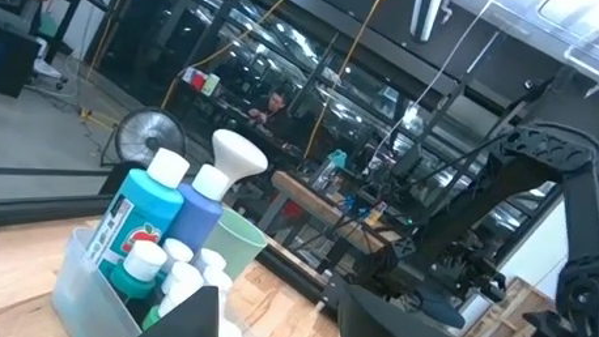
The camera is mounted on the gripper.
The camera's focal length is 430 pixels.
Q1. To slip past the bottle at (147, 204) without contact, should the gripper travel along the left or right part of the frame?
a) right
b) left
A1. a) right

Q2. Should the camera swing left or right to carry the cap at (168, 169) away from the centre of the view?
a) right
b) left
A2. a) right

